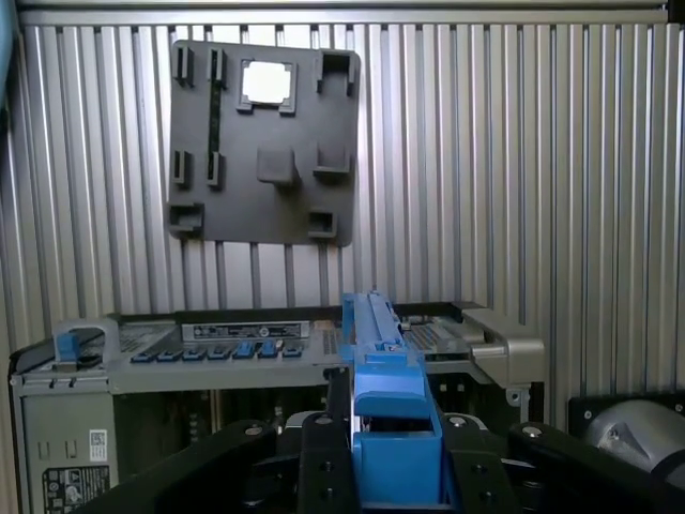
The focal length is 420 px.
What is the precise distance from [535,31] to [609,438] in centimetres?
49.0

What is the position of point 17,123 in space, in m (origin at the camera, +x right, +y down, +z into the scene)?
(-0.361, -0.150, 0.458)

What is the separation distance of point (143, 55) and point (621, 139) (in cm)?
56.6

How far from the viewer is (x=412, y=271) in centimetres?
49.7

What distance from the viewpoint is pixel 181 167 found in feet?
1.458

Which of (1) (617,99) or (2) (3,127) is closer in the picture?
(2) (3,127)

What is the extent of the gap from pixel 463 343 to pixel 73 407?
0.318 metres

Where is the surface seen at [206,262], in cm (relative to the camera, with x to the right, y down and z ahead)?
(-15.9, 0.4, 48.1)

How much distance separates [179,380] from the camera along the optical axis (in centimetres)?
31.8

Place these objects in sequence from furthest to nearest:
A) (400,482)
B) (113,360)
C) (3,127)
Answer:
(3,127) > (113,360) > (400,482)

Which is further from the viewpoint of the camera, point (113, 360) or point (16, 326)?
point (16, 326)

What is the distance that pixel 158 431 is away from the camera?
0.406 m

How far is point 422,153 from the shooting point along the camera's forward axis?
0.488 metres

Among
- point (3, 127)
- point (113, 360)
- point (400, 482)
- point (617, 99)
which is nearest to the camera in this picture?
point (400, 482)

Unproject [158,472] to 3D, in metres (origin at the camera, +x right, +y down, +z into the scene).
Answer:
(-0.037, 0.042, 0.082)

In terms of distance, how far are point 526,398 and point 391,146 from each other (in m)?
0.300

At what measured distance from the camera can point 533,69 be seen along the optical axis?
49.0cm

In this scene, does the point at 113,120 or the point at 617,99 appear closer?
the point at 113,120

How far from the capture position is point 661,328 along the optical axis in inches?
20.65

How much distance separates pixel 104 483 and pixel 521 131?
21.36 inches

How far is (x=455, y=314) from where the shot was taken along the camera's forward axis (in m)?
0.459

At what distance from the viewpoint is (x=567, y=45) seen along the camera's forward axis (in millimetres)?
492

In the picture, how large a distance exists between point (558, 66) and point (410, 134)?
0.195 metres
